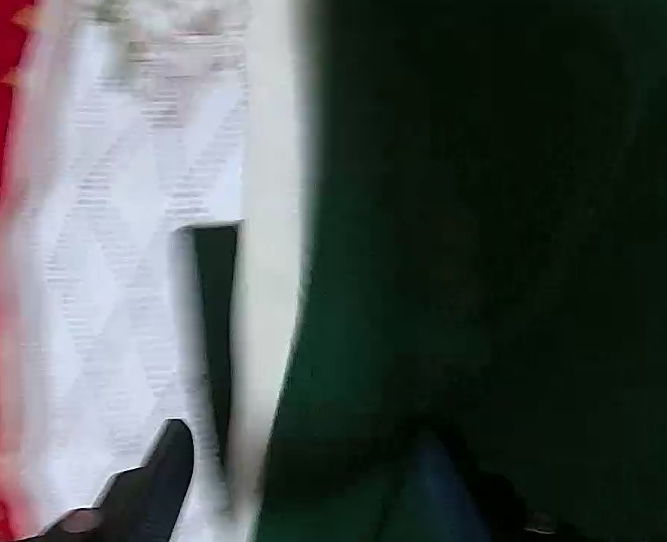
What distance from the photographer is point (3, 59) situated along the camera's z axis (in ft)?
0.878

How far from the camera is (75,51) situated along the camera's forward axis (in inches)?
8.11

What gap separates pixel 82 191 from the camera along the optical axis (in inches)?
7.63

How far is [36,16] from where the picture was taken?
24.2 centimetres
